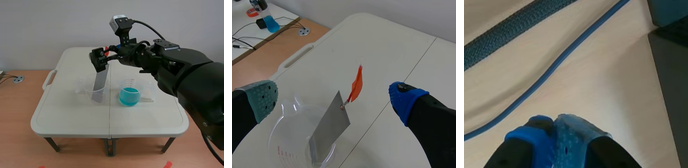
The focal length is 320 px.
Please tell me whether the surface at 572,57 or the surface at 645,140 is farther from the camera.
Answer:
The surface at 645,140
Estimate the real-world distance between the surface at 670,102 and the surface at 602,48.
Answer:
0.084 m
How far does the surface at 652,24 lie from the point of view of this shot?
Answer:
0.294 m
